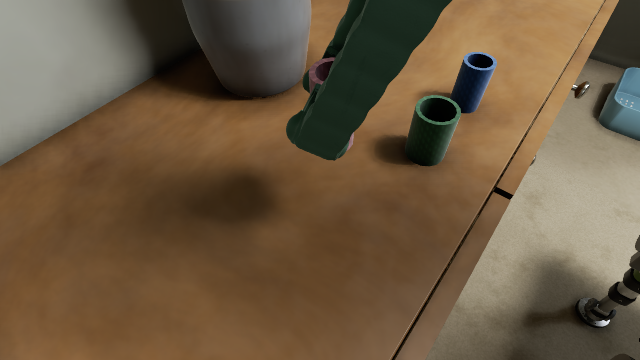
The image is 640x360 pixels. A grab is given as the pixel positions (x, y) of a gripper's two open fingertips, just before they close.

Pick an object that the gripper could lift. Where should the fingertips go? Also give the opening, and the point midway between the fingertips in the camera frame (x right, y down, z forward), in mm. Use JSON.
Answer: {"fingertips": [[400, 123], [462, 139]], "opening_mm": 65, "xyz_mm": [117, -51, 351]}

